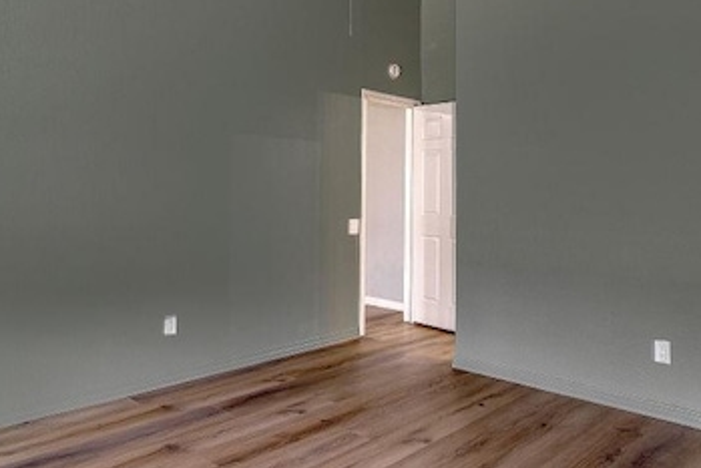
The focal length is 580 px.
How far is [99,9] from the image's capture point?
3.33 metres

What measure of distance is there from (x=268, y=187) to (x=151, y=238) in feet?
3.36

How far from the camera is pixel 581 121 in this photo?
12.8 ft

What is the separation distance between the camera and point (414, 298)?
5947 mm

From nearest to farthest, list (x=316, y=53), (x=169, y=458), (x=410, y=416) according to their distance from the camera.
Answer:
(x=169, y=458) < (x=410, y=416) < (x=316, y=53)

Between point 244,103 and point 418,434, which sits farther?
point 244,103

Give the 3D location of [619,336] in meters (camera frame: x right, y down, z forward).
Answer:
(1.61, 0.60, 3.84)

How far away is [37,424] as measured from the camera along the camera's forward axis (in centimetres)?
321

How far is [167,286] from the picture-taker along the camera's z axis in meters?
3.83

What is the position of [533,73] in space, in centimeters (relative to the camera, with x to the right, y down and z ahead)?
(123, -111, 407)

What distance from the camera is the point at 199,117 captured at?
3.90 meters

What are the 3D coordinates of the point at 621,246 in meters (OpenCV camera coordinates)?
(1.63, 0.05, 3.79)

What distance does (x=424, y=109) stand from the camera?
5.65 meters

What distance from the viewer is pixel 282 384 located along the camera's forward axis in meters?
4.02

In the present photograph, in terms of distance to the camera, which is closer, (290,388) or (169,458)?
(169,458)

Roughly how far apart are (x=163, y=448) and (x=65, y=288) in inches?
43.5

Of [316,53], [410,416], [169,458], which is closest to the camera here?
[169,458]

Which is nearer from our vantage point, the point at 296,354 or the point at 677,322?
the point at 677,322

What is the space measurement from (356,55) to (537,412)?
309cm

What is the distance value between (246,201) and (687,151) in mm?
2781

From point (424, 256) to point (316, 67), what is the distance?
7.07 feet

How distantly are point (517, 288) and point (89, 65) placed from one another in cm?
317

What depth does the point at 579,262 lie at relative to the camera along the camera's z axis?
13.0 feet
